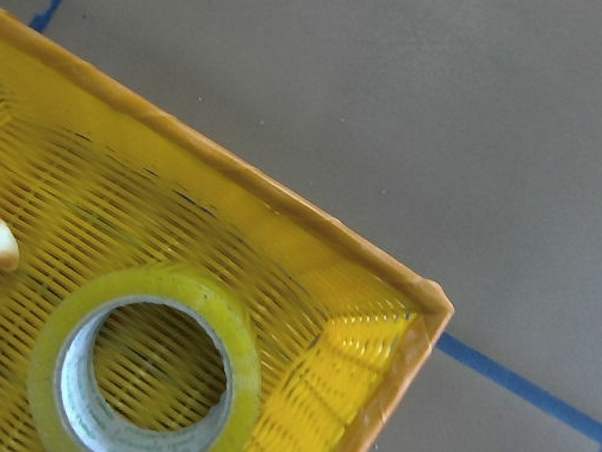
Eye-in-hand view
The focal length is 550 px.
Query: How far does the surface at (x=267, y=375) lie from the point of view of this shot (centimeters)? Use a full sentence.
Result: Along the camera's viewing axis, the surface at (x=267, y=375) is 30.2 cm out.
Query: How far does the camera sit from the surface at (x=503, y=106) (centimeters)? Use a full sentence.
Result: The surface at (x=503, y=106) has a depth from the camera of 32.2 cm.
Query: What distance is the surface at (x=459, y=97) from the camera at (centimeters)? Use a full sentence.
Result: By my estimate, the surface at (x=459, y=97) is 32.2 cm from the camera.
Query: How much is the distance from the surface at (x=149, y=284) to the surface at (x=503, y=106) (centimeters)? Use a full sentence.
Result: The surface at (x=503, y=106) lies at a distance from the surface at (x=149, y=284) of about 22.1 cm.
Query: What's the distance from my viewpoint to the surface at (x=239, y=326) (centimeters)? Use a full sentence.
Result: From the lens, the surface at (x=239, y=326) is about 25.5 cm away.
Query: What distance separates the surface at (x=267, y=375) from the surface at (x=459, y=97) (centimeters)? Use a full sentence.
Result: The distance separating the surface at (x=267, y=375) and the surface at (x=459, y=97) is roughly 19.1 cm.
Query: How far does the camera sit from the surface at (x=558, y=298) (centimeters)? Use a full sentence.
Result: The range from the camera to the surface at (x=558, y=298) is 31.8 cm.
Query: So how far is the surface at (x=558, y=298) from the surface at (x=51, y=272) (centimeters)? Use a full sentence.
Result: Taking depth into account, the surface at (x=558, y=298) and the surface at (x=51, y=272) are 28.4 cm apart.
